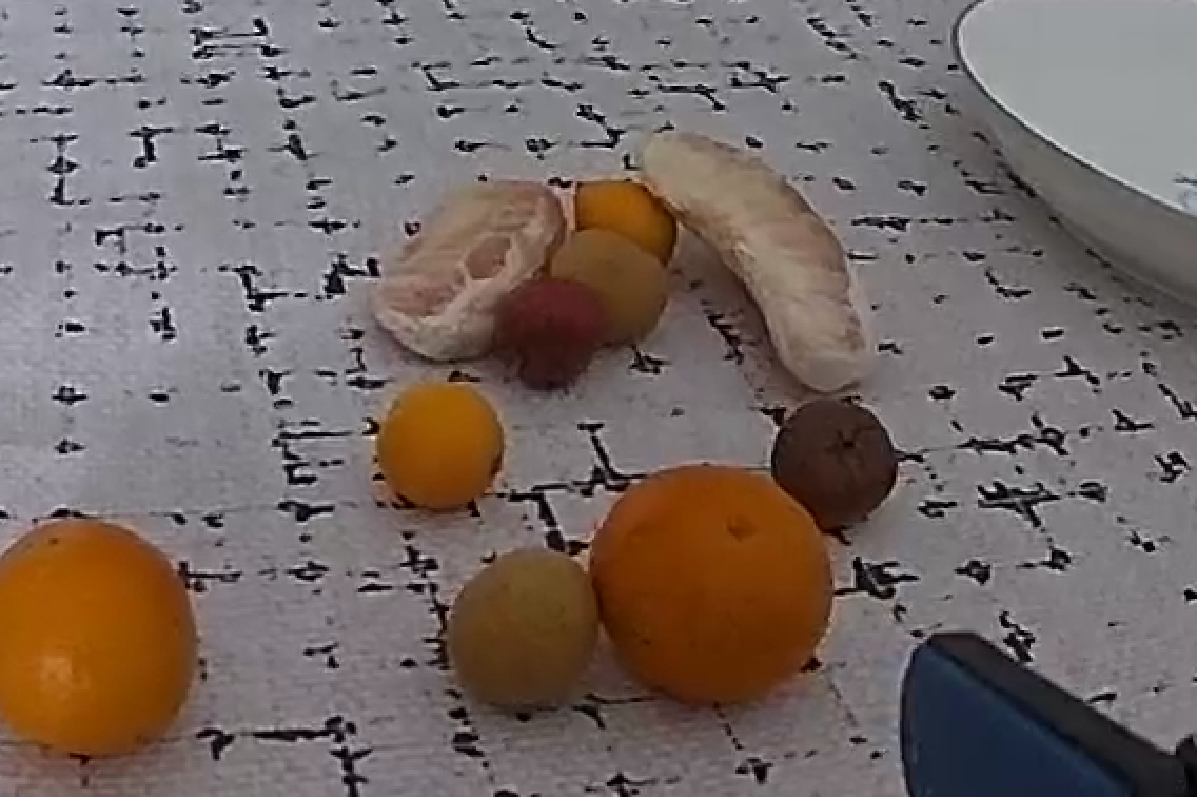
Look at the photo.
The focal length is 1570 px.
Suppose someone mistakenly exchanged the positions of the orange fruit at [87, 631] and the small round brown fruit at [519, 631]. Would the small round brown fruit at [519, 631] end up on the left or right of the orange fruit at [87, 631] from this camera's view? left
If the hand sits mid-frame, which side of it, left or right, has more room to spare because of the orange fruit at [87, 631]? right
